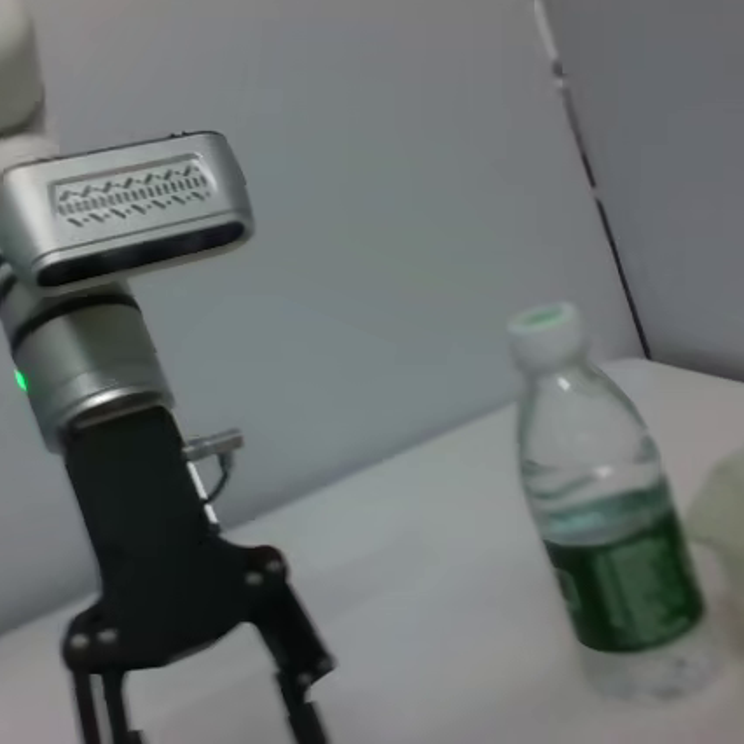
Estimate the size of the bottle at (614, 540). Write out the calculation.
Real size ≈ 17.6 cm
Opposite edges: (537, 310), (667, 699)
Apparent size = √((667 − 537)² + (699 − 310)²) = 410 px
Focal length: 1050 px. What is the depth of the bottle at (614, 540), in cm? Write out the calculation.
Depth = focal length × real size / apparent size = 1050 × 17.6 / 410 = 45.1 cm
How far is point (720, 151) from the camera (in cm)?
70.6
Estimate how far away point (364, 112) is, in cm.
84.7
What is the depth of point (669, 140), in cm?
75.8
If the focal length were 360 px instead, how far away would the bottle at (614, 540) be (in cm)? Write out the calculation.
Depth = focal length × real size / apparent size = 360 × 17.6 / 410 = 15.5 cm
